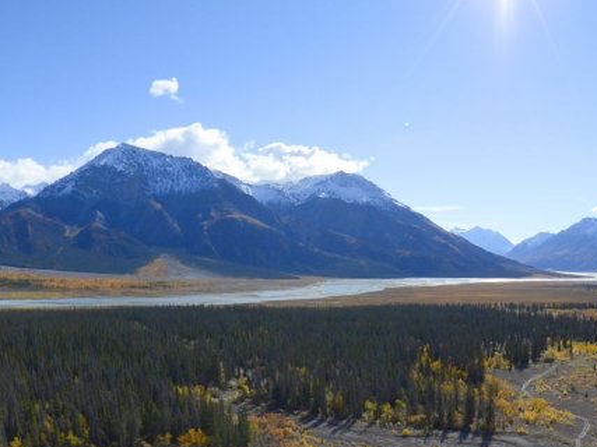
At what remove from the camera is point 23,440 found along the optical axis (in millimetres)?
68591

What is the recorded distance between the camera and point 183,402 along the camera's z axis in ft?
251

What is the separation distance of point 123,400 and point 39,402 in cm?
1097

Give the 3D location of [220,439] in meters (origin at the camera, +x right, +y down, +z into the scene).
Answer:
(-8.15, 22.95, 65.54)

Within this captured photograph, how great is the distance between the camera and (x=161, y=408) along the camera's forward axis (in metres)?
74.4

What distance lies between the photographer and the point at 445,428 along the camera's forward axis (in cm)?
7541

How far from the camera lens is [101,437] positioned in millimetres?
69430

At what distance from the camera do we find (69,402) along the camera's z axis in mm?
75598

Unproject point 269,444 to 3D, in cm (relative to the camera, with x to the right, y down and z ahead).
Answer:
(-321, 2514, 6975)

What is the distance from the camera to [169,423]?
7033 centimetres

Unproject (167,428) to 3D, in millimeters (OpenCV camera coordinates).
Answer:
(-14568, 23111, 69880)

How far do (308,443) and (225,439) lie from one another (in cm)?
1010

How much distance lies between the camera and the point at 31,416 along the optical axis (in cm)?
7067

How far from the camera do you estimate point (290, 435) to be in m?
74.3
